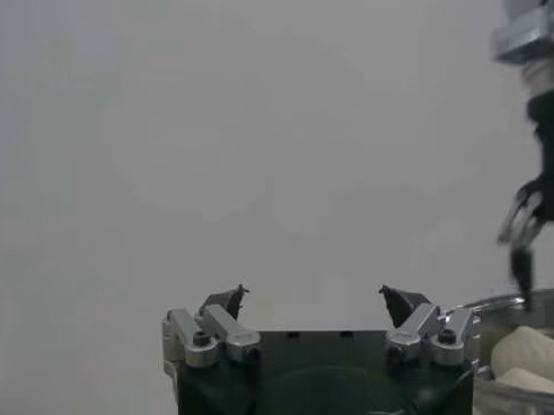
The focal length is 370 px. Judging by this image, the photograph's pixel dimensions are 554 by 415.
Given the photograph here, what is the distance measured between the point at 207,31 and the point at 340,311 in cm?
51.5

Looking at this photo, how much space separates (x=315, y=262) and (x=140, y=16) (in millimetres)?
492

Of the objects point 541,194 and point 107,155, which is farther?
point 107,155

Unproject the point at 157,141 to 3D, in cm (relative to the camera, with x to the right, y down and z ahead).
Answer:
(-19.4, -10.7, 61.3)

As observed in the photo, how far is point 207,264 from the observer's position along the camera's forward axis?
0.616 meters

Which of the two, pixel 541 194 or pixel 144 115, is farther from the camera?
pixel 144 115

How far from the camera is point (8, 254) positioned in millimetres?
604

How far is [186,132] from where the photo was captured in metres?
0.615

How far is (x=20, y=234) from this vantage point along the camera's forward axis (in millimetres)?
605

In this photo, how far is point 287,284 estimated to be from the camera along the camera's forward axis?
2.033 feet

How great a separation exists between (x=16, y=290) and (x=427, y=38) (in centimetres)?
79.4

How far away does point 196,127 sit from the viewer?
2.018ft

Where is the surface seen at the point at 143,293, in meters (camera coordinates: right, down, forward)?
(-0.216, 0.140, 0.612)

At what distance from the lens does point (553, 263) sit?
62.8 centimetres

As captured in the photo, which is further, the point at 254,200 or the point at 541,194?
the point at 254,200

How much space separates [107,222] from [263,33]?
1.317 ft

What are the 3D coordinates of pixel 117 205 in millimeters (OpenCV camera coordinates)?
(-257, -3, 611)

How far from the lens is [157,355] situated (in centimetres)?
61.0

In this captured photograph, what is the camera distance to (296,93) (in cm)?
62.0

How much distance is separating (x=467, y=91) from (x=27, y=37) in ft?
2.399

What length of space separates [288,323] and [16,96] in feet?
1.868
